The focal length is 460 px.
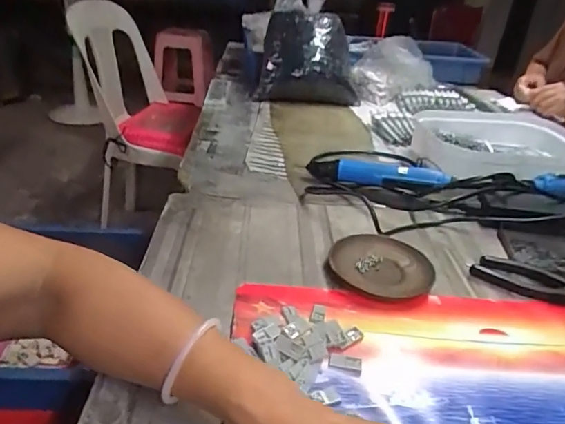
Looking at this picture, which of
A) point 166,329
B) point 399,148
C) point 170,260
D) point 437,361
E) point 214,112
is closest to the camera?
point 166,329

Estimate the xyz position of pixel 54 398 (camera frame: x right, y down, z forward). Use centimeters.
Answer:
(-25.2, 20.6, 51.1)

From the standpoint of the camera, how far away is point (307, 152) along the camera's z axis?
0.888 metres

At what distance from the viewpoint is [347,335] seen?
42.5 centimetres

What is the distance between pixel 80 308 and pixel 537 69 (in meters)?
1.393

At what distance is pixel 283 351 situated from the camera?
1.302 ft

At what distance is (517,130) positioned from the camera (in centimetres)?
90.2

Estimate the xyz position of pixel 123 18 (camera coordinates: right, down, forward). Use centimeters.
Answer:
(-58.3, -71.0, 169.8)

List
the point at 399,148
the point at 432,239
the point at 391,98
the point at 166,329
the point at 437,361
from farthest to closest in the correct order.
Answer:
the point at 391,98 → the point at 399,148 → the point at 432,239 → the point at 437,361 → the point at 166,329

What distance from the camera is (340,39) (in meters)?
1.189

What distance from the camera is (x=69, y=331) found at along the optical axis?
0.333 m

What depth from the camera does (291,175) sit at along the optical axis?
29.92 inches

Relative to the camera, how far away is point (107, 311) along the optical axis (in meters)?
0.325

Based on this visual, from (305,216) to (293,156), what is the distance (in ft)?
0.928

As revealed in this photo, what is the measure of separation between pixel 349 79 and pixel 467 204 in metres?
0.631

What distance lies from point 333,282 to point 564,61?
1.064 metres

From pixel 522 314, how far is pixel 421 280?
0.352 feet

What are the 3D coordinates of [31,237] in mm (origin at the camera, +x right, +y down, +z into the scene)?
(-187, 19, 344)

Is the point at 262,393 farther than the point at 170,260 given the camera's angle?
No

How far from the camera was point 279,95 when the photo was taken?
1149mm

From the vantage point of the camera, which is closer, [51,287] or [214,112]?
[51,287]

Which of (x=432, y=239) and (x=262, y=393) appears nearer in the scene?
(x=262, y=393)

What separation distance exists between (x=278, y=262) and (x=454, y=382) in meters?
0.227
